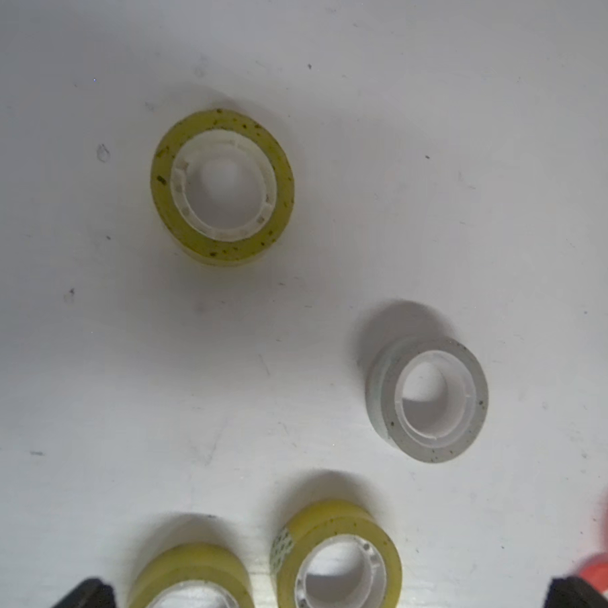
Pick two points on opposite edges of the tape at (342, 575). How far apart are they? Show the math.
Actual size ≈ 4.7 cm
Edge pixels: (277, 588), (400, 564)
Size in the image = √((400 - 277)² + (588 - 564)²) = 125 px
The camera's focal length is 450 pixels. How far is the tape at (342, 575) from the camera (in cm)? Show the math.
Distance from the camera = focal length · actual size / size in the image = 450 · 4.7 / 125 = 16.9 cm
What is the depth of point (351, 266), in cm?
18.4
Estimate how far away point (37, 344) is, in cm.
15.5
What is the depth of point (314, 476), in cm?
18.1
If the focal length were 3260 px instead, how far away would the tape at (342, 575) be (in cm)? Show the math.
Distance from the camera = focal length · actual size / size in the image = 3260 · 4.7 / 125 = 122.6 cm
